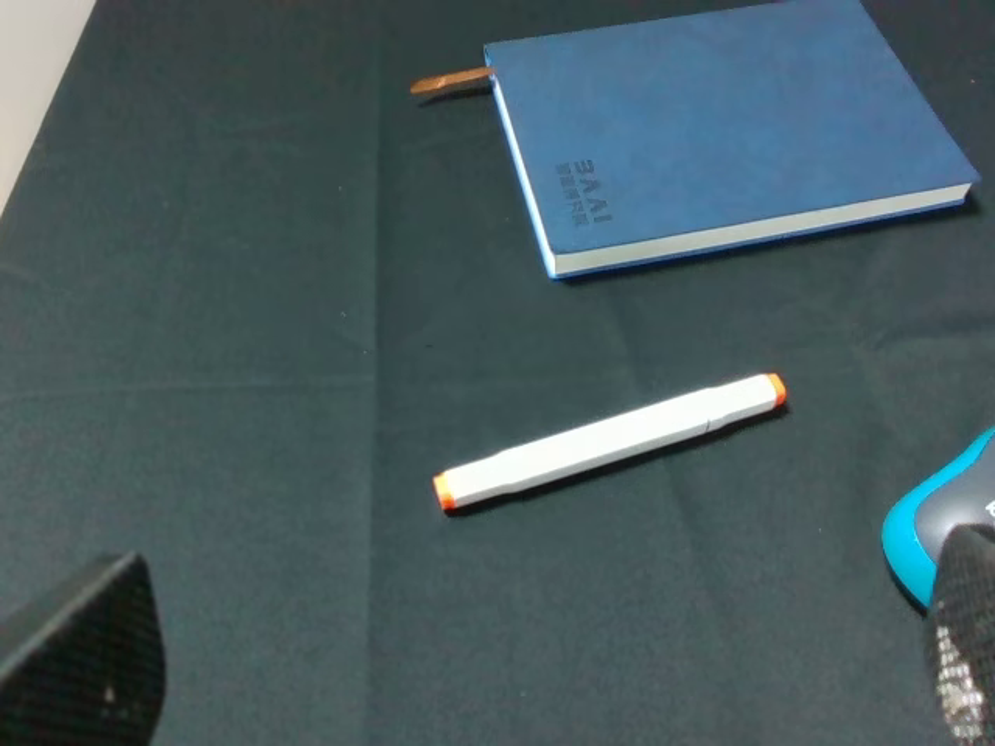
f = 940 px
1. Which way to the notebook @ 717,131 from the tool tip, left or right?
A: right
B: left
A
2. In the approach direction, what's the distance between the fingertips and the notebook @ 717,131?
A: 1777 mm
B: 817 mm
C: 376 mm
D: 3865 mm
C
3. Is the mouse less than 640 mm away from the gripper tips or not?
A: No
B: Yes
B
